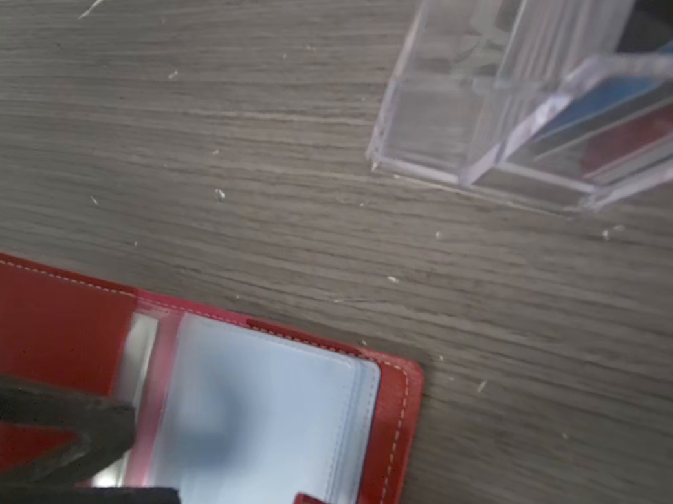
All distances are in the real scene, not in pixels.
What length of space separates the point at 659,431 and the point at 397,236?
0.076 m

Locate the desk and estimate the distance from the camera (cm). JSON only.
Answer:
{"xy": [106, 116], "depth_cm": 18.0}

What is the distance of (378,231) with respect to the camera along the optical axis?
0.133 m

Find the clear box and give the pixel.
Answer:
(430, 103)

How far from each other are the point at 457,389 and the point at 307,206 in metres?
0.069

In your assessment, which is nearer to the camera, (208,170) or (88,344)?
(88,344)

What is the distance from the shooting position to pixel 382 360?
123 millimetres

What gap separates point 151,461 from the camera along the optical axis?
13.1cm

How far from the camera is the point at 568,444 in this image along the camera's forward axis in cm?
10.7

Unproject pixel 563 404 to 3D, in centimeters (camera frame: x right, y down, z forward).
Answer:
(5.6, 3.6, 10.9)

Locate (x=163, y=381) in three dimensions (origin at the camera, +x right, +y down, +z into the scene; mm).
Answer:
(-57, 40, 134)

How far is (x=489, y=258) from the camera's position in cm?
12.2

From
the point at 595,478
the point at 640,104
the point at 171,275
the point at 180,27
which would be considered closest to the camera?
the point at 640,104

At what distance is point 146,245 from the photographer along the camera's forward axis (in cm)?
16.0

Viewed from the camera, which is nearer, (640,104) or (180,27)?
(640,104)

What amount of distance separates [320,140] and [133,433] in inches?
4.17

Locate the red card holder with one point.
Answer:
[40, 331]

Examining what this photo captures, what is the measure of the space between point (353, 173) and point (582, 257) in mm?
66

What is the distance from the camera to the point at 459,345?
11.9 cm

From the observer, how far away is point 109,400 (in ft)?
0.395
